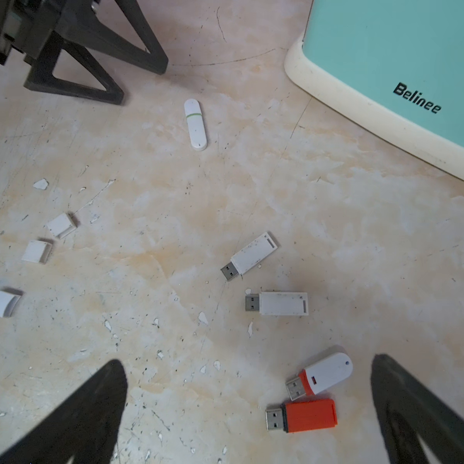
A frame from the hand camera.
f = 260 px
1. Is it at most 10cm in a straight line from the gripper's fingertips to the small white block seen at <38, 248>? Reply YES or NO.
NO
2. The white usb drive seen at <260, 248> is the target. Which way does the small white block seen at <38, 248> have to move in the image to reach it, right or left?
right
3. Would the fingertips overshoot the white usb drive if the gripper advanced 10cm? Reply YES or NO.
NO
